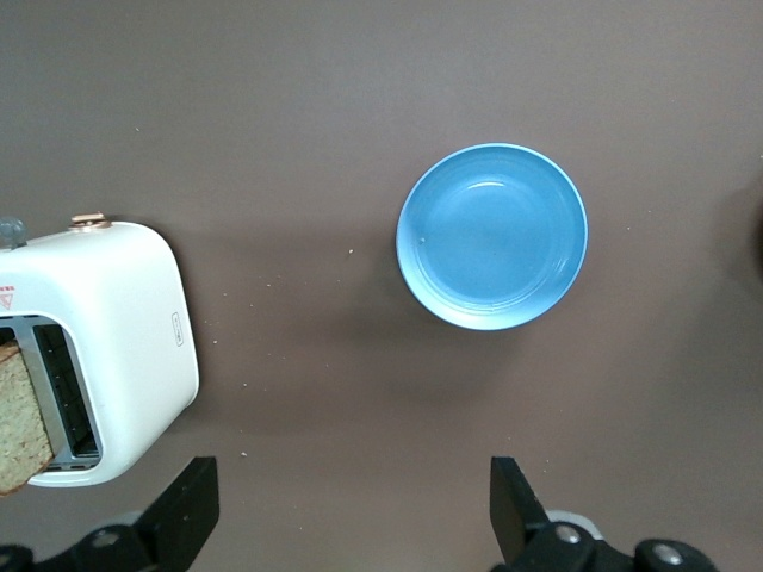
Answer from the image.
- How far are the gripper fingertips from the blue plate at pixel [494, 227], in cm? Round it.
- I'd put it at 38 centimeters.
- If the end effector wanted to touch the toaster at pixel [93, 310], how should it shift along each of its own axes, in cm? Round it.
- The gripper should go 23 centimeters left, 3 centimeters up and 22 centimeters forward.
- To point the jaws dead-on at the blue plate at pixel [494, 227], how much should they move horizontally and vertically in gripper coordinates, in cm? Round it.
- It's 13 centimeters right and 10 centimeters up.
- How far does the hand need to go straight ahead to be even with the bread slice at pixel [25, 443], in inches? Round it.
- Looks like 8 inches.
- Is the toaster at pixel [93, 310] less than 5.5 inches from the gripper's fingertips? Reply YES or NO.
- NO
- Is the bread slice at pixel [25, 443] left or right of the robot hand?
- Left!
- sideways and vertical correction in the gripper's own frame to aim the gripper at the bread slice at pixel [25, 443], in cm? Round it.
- Shift 29 centimeters left and 9 centimeters down.
